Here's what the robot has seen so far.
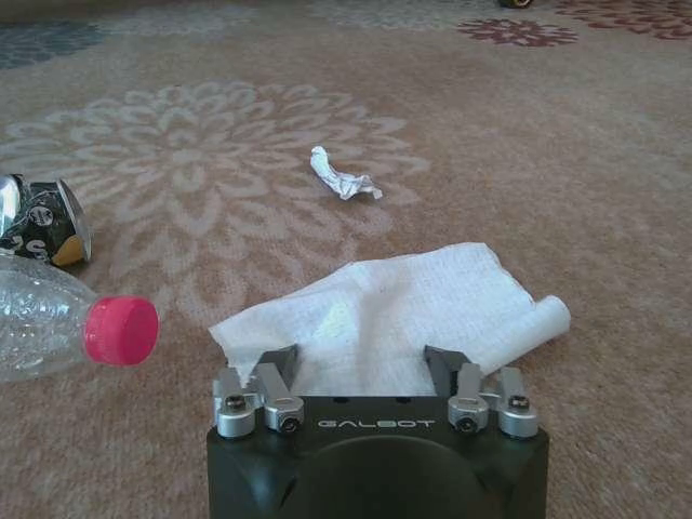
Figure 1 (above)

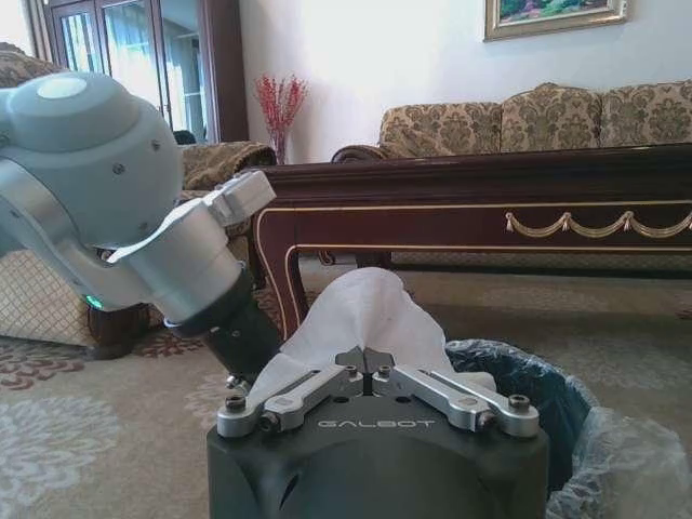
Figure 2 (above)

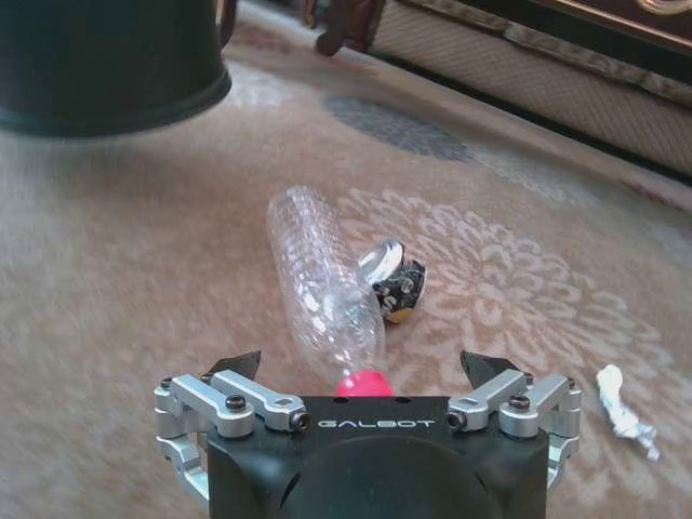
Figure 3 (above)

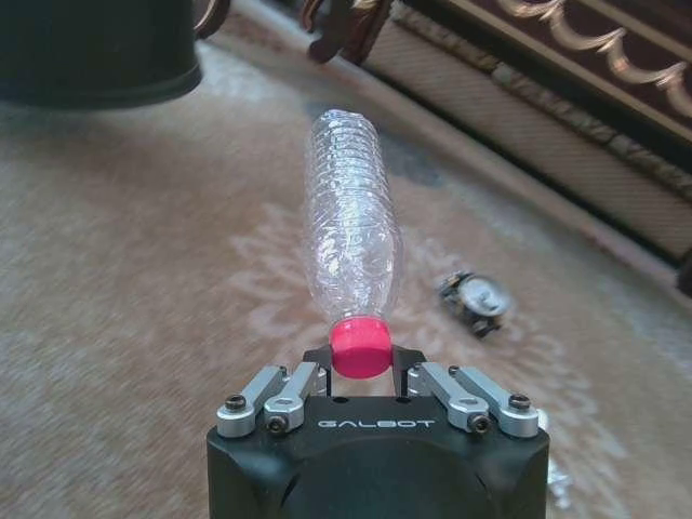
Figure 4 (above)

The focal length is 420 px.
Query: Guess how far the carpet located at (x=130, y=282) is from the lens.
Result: 29.3 cm
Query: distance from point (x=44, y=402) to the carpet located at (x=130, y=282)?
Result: 10.3 cm
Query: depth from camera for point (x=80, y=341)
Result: 24.0 cm
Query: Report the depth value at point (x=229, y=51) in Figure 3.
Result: 106.3 cm
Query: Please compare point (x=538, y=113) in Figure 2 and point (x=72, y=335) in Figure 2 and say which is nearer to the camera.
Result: point (x=72, y=335) in Figure 2
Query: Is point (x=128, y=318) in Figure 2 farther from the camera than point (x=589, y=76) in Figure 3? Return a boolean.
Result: false
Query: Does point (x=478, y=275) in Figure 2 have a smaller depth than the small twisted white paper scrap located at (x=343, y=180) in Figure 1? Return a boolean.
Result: false
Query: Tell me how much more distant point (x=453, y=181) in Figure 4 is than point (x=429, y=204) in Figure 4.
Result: 25.9 cm
